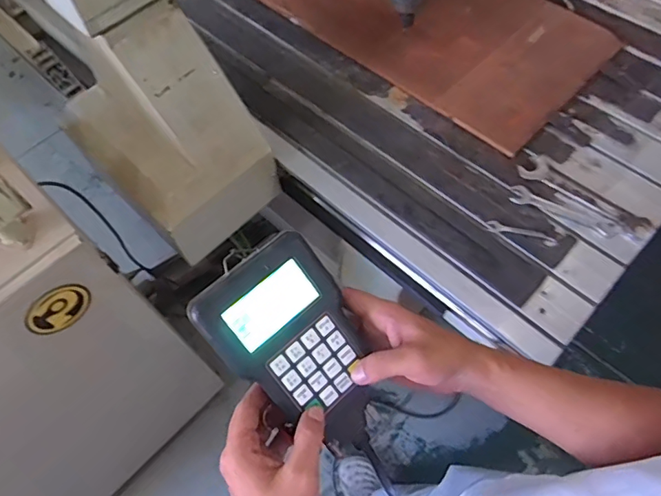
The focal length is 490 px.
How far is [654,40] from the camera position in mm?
1144

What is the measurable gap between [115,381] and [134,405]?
0.254 ft

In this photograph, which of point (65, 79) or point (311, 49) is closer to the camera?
point (311, 49)

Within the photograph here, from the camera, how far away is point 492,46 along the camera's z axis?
3.728ft

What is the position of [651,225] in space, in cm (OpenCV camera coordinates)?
(58.5, -4.1, 90.1)

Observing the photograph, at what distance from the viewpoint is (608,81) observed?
42.12 inches

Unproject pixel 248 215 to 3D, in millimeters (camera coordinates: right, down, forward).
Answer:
(-174, -69, 1044)

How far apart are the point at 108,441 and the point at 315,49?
105.9 cm

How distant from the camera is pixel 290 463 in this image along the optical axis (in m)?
0.358

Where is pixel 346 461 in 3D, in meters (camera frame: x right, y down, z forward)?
(0.045, 0.595, 1.375)

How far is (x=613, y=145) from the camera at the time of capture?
3.261 ft

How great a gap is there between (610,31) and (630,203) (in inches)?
18.90

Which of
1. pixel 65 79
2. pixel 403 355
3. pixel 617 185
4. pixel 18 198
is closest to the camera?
pixel 403 355

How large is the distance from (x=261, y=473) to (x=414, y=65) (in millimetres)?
994

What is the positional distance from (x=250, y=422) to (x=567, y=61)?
1.073 meters

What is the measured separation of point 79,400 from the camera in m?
1.158

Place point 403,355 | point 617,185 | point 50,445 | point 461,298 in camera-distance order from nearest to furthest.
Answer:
point 403,355, point 461,298, point 617,185, point 50,445

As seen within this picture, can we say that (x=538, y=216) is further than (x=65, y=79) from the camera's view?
No

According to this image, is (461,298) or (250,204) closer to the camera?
(461,298)

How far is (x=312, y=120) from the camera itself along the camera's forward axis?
1061 mm

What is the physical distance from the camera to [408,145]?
1013mm

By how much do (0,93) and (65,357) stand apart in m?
1.718

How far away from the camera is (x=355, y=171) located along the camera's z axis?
38.78 inches
